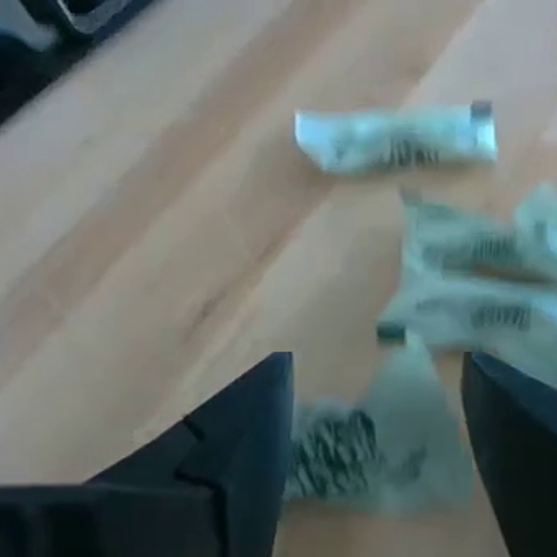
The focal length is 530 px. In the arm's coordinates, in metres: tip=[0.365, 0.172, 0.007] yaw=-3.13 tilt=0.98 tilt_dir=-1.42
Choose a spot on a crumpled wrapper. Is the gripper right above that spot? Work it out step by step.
Crumpled wrapper: at (367, 430)
Going straight down, the gripper lands at: (389, 380)
Error right in the image ~ -0.005 m
Error up in the image ~ -0.010 m
Image right, in the arm's axes = (cos(yaw), sin(yaw)) = (cos(-3.13), sin(-3.13)) = (-1.000, -0.012)
Image up, in the arm's axes = (-sin(yaw), cos(yaw)) = (0.012, -1.000)
Move = error right * image right + error up * image up = -0.005 * (-1.000, -0.012) + (-0.010) * (0.012, -1.000) = (0.005, 0.010) m
Goal = tip + move = (0.365, 0.172) + (0.005, 0.010) = (0.370, 0.182) m
Distance to move = sqrt(0.005**2 + 0.010**2) = 0.011 m
Lined up (within 0.02 m)? 0.011 < 0.02, so yes
